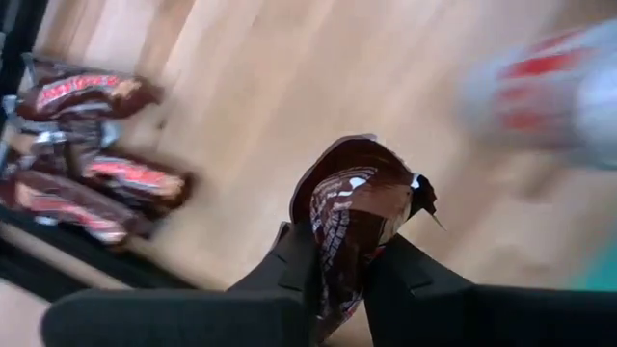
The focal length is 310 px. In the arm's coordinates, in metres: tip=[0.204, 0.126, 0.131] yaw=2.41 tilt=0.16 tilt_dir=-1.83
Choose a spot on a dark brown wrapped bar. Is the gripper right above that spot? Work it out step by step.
Dark brown wrapped bar: pixel (356, 217)
Going straight down, the gripper lands at: (339, 230)
Offset right in the image ~ 0.003 m
Offset up in the image ~ 0.016 m
Image right, in the arm's axes = (cos(yaw), sin(yaw)) = (cos(2.41), sin(2.41)) = (-0.744, 0.668)
Image up, in the arm's axes = (-sin(yaw), cos(yaw)) = (-0.668, -0.744)
Move = offset right * image right + offset up * image up = 0.003 * (-0.744, 0.668) + 0.016 * (-0.668, -0.744) = (-0.013, -0.010) m
New position = tip + move = (0.204, 0.126) + (-0.013, -0.010) = (0.191, 0.116) m
Length of the move = sqrt((-0.013)**2 + (-0.010)**2) = 0.016 m
Lined up (within 0.02 m)? 0.016 < 0.02, so yes
